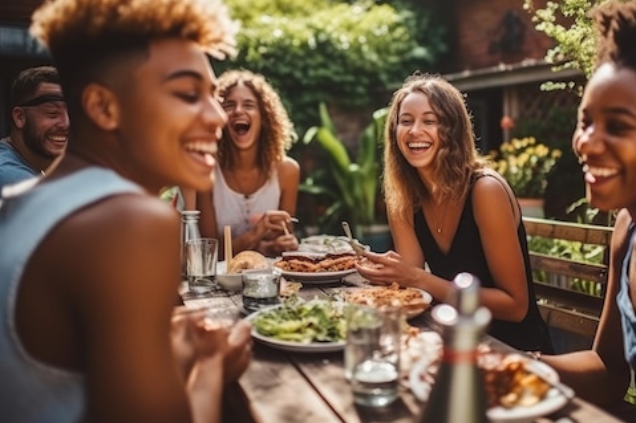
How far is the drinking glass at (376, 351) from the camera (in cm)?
165.3
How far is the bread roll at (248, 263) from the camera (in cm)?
297.9
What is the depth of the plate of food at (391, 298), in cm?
244.3
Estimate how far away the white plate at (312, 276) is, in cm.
299.7
